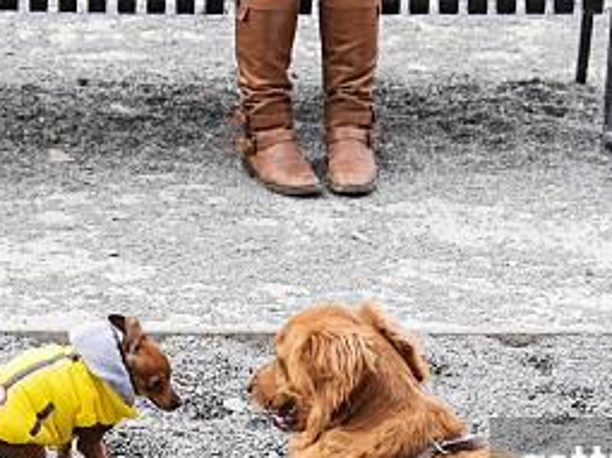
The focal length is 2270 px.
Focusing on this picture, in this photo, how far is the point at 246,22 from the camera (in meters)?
6.24

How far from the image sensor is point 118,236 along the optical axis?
5.80 metres

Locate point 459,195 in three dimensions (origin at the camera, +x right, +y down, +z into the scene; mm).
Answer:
(419, -92, 6188)

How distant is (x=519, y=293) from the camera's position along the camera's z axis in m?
5.50

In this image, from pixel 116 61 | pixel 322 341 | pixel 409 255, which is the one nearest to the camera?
pixel 322 341

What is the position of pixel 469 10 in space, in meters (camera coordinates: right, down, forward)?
(0.46, -0.62, 6.47)

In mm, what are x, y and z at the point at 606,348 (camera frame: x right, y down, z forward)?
(691, 276, 5201)

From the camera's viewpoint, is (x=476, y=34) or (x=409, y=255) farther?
(x=476, y=34)

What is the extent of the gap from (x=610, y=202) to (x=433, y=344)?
1.16 m

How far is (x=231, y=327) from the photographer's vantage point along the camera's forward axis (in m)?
5.21

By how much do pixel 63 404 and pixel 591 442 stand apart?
3.97 feet

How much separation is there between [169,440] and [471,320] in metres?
0.95

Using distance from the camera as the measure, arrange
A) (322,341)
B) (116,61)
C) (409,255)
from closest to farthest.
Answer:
(322,341), (409,255), (116,61)

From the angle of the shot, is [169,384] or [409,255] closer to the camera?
[169,384]

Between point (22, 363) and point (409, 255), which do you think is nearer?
point (22, 363)

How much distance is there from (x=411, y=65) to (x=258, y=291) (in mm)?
2108

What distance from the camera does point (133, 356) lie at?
421 centimetres

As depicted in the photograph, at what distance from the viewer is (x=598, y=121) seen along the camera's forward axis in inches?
270

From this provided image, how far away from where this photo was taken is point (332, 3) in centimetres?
625

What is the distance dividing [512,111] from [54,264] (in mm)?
1899

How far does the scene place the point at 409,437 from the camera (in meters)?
3.87

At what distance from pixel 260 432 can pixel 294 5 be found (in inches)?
71.9

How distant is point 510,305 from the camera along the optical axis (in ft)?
17.8
